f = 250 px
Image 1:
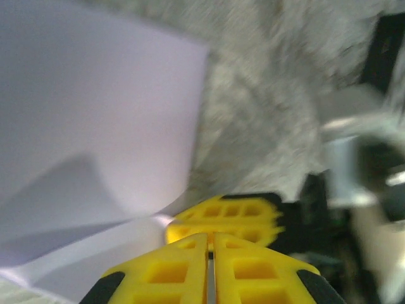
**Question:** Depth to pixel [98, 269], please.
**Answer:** 12.6 cm

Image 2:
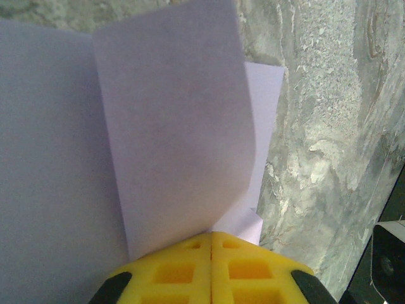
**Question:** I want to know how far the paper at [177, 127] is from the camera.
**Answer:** 6.5 cm

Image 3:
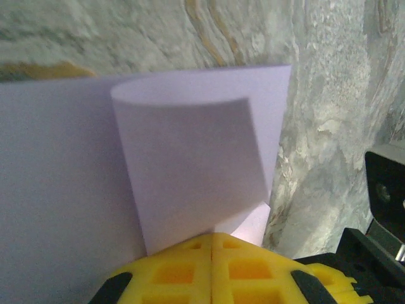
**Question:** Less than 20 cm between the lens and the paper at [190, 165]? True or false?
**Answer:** True

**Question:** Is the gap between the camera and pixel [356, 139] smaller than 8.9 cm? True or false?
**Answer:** False

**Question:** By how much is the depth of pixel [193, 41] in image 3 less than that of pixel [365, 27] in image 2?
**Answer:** 7.1 cm

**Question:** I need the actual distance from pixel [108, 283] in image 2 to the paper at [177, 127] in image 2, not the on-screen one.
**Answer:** 4.2 cm

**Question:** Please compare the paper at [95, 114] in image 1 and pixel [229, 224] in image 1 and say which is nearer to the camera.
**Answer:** The paper at [95, 114] in image 1

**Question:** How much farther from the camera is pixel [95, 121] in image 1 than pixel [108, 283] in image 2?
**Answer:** 5.1 cm

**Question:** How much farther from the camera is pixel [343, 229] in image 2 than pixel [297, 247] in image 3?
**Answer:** 6.4 cm

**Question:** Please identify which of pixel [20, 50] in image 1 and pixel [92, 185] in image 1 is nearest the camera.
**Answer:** Pixel [20, 50] in image 1

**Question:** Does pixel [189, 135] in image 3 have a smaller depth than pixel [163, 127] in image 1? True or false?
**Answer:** True

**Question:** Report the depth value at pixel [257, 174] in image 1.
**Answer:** 21.6 cm

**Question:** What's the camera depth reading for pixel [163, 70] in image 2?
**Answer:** 5.7 cm

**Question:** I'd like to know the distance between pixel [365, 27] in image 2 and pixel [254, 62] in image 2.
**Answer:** 9.5 cm

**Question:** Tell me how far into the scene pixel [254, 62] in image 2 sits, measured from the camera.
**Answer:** 8.2 cm

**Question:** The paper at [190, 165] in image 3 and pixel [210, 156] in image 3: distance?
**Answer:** 0.8 cm

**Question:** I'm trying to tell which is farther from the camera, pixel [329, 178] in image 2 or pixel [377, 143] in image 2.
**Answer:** Pixel [377, 143] in image 2

